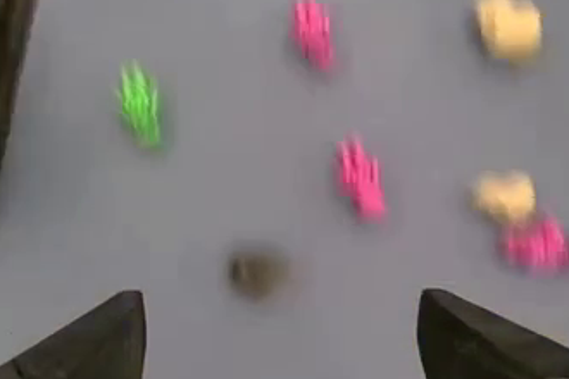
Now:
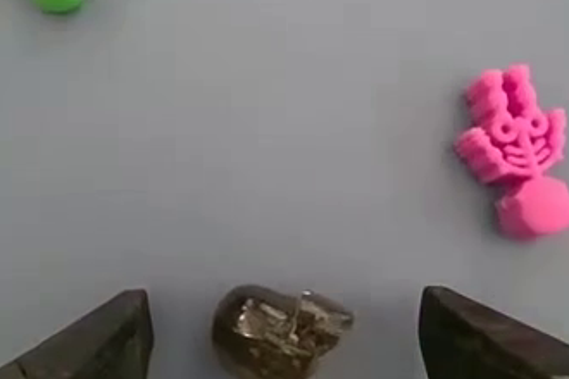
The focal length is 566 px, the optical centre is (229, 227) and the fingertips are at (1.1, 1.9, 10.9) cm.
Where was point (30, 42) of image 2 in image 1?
[141, 164]
